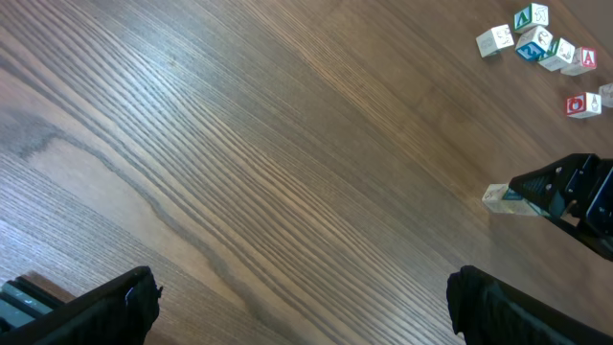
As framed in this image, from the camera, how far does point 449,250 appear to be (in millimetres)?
407

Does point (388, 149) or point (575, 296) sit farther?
point (575, 296)

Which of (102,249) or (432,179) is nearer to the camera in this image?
(102,249)

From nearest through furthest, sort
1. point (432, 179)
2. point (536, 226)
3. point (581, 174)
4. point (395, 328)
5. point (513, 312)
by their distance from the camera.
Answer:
point (513, 312) → point (581, 174) → point (395, 328) → point (432, 179) → point (536, 226)

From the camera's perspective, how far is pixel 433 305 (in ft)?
1.292

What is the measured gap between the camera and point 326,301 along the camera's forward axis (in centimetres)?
35.8

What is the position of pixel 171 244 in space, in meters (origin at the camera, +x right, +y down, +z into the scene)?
(-0.140, 0.074, 0.320)

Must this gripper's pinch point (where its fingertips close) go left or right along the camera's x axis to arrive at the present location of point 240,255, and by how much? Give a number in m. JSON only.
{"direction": "left", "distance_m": 0.071}

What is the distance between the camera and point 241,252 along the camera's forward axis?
338 millimetres

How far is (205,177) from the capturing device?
0.334 meters

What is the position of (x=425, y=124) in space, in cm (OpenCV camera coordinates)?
(15.8, -6.6, 41.5)

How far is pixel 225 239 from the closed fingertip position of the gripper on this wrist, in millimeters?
258

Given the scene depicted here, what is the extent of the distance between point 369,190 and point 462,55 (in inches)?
9.70

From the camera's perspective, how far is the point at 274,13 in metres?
0.372

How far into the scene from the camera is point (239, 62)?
1.165ft

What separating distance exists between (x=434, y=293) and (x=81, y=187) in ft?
1.376

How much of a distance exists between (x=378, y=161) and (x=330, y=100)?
9.7cm

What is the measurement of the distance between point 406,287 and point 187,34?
39.3cm

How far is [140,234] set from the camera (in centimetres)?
31.3

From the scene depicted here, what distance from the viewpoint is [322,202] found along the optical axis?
1.203 ft

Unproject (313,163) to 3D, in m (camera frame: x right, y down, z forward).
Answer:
(0.007, -0.012, 0.368)

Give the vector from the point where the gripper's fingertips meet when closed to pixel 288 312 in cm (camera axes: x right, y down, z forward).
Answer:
(-2.0, 12.2, 25.0)

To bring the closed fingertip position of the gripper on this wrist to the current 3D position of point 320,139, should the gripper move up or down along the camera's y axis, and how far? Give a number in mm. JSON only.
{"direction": "up", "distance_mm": 74}

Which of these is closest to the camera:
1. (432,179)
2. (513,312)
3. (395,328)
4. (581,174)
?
(513,312)

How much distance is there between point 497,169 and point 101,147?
19.55 inches

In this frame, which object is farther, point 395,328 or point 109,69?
point 395,328

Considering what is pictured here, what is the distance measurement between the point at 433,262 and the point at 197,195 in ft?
0.988
